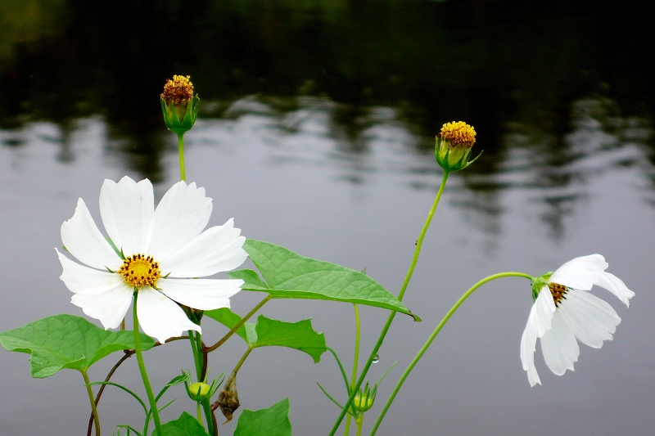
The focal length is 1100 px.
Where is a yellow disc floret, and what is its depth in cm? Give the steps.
Pixel: (140, 271)
Edge pixels: (120, 268), (160, 274)
Size in the image = √((160 − 120)² + (274 − 268)²) = 40 px
Real size ≈ 1.6 cm
Distance = focal length × real size / size in the image = 1100 × 1.6 / 40 = 44.0 cm
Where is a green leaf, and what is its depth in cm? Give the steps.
Pixel: (311, 278)
Edge pixels: (228, 273), (419, 319)
Size in the image = √((419 − 228)² + (319 − 273)²) = 196 px
Real size ≈ 8.0 cm
Distance = focal length × real size / size in the image = 1100 × 8.0 / 196 = 44.9 cm
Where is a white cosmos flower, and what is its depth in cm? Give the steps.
Pixel: (151, 257)
Edge pixels: (57, 252), (242, 262)
Size in the image = √((242 − 57)² + (262 − 252)²) = 185 px
Real size ≈ 7.2 cm
Distance = focal length × real size / size in the image = 1100 × 7.2 / 185 = 42.8 cm
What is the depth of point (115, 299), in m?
0.404
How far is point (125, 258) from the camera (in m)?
0.424
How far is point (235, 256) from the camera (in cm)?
42.4
